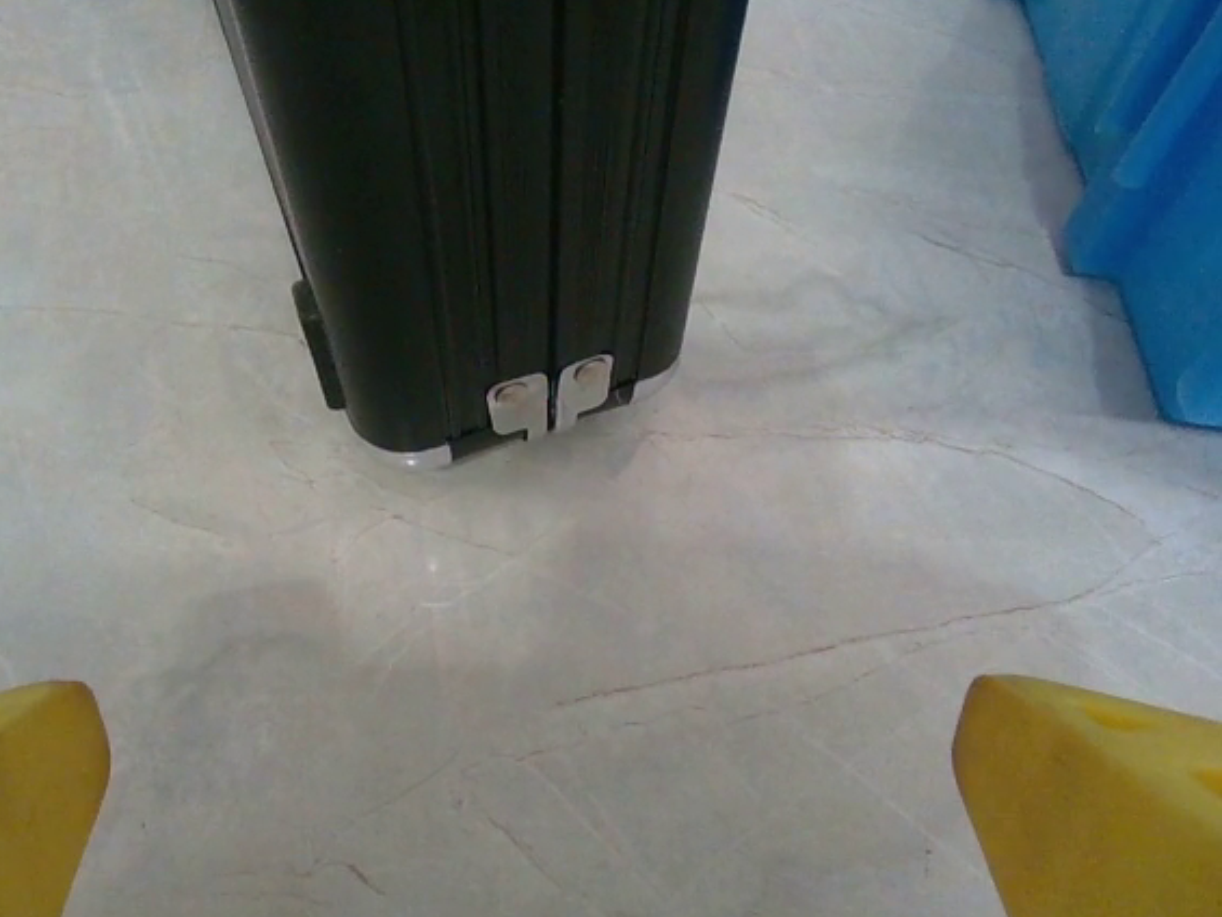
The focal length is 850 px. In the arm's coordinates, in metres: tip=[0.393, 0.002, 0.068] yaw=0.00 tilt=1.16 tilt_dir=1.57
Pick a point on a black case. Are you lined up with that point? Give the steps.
Black case: pixel (485, 70)
Spot straight below the gripper: (524, 842)
Error right in the picture ~ -0.005 m
Error up in the picture ~ 0.059 m
Picture right, in the arm's axes = (cos(yaw), sin(yaw)) = (cos(0.00), sin(0.00)) = (1.000, 0.000)
Picture up, in the arm's axes = (-sin(yaw), cos(yaw)) = (0.000, 1.000)
Move = error right * picture right + error up * picture up = -0.005 * (1.000, 0.000) + 0.059 * (0.000, 1.000) = (-0.005, 0.059) m
New position = tip + move = (0.393, 0.002) + (-0.005, 0.059) = (0.388, 0.061) m
Distance to move = sqrt((-0.005)**2 + 0.059**2) = 0.059 m
Lined up (within 0.02 m)? 0.059 >= 0.02, so no
